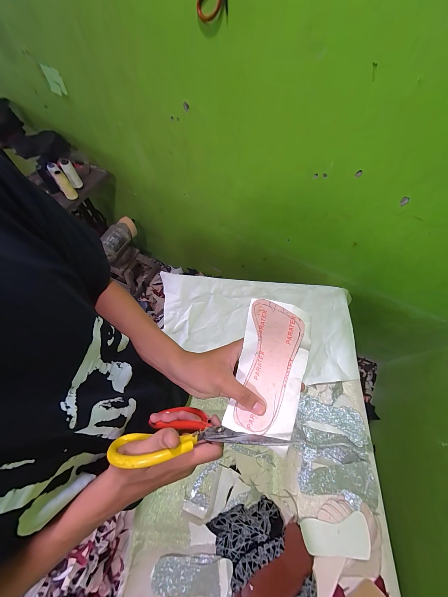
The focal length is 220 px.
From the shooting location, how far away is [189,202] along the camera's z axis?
102.7cm

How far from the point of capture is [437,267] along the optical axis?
2.374 feet

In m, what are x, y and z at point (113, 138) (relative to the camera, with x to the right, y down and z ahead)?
(-0.458, -0.662, 0.911)

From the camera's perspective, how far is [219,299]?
2.534 feet

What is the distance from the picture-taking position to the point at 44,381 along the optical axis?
20.5 cm

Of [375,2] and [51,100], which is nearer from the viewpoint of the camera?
[375,2]

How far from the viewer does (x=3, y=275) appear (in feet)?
0.607

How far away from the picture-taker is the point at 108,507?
0.245m

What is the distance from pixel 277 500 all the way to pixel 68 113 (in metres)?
1.501

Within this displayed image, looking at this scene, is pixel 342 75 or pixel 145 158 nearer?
pixel 342 75

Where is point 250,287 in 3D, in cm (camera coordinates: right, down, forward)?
(9.5, -4.0, 79.4)

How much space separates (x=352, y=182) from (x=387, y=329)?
818 mm

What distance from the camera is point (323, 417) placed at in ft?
2.001

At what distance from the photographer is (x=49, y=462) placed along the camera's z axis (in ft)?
0.691

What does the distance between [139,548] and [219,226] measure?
1.090 meters

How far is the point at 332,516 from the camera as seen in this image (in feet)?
1.724

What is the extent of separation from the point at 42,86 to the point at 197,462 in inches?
52.02

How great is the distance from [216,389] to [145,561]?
1.799 feet

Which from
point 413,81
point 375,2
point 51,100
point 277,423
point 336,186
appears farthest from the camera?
point 51,100

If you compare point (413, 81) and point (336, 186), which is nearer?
point (413, 81)

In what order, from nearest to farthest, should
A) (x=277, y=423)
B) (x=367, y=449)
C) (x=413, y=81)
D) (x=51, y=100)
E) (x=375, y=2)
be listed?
(x=277, y=423) → (x=375, y=2) → (x=413, y=81) → (x=367, y=449) → (x=51, y=100)

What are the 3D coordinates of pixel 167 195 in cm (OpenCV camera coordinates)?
(-27.4, -49.4, 105.9)

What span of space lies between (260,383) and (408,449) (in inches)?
48.37
